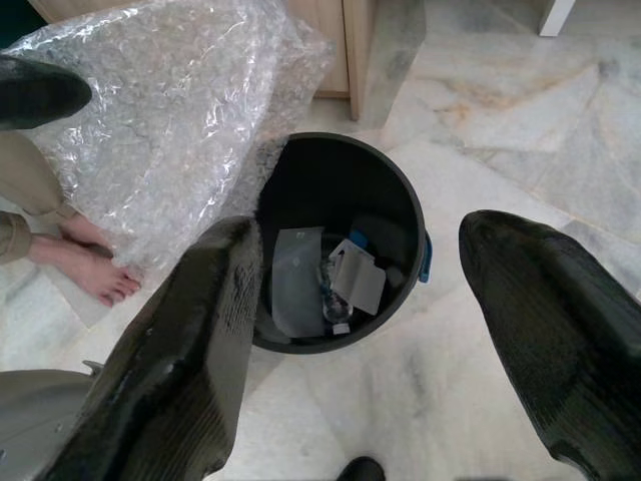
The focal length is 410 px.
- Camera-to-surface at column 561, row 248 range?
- 2.7 inches
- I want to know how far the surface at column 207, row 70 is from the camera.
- 8.4 inches
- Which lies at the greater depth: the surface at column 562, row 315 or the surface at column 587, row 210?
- the surface at column 587, row 210
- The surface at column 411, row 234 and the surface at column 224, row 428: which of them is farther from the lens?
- the surface at column 411, row 234
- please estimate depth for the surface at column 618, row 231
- 28.5 inches
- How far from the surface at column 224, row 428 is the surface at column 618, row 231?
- 33.9 inches
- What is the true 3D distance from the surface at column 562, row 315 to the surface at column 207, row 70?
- 8.0 inches
